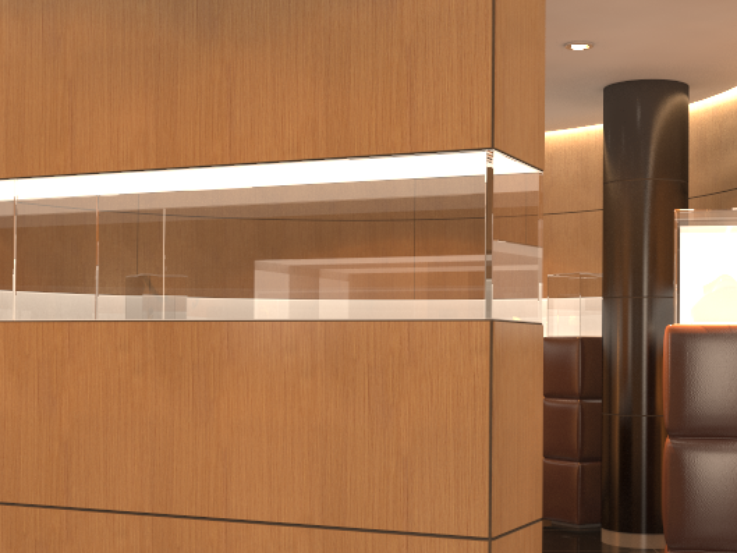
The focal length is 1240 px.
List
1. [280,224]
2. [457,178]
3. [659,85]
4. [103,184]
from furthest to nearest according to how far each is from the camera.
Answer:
[659,85]
[103,184]
[280,224]
[457,178]

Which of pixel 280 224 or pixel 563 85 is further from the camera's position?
pixel 563 85

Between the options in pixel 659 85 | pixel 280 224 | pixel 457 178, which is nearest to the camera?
pixel 457 178

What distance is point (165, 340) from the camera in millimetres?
3280

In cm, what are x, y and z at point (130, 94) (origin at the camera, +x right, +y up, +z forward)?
(-64, 49, 337)

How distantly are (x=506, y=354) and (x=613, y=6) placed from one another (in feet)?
14.6

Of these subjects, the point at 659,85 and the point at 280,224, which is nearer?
the point at 280,224

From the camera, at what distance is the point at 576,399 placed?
9.58 m

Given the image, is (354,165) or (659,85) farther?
(659,85)

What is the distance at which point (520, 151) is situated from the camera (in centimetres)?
310

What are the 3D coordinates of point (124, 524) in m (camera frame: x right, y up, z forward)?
(-0.65, -0.67, 3.30)

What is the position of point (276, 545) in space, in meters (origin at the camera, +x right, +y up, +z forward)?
(-0.23, -0.68, 3.10)

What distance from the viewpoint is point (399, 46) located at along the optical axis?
9.97 feet

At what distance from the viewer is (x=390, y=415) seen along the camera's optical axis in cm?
299

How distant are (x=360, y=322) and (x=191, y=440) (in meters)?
0.58

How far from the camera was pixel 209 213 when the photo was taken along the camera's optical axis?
3249 mm

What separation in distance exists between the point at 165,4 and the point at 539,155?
1.07 metres

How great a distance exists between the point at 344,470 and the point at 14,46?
156 cm

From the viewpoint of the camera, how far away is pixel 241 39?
3.23 meters

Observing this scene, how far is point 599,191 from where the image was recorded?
10.6 meters

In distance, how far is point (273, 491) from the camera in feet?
10.2

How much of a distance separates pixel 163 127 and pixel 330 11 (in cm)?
56

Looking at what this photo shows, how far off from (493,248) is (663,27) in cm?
490
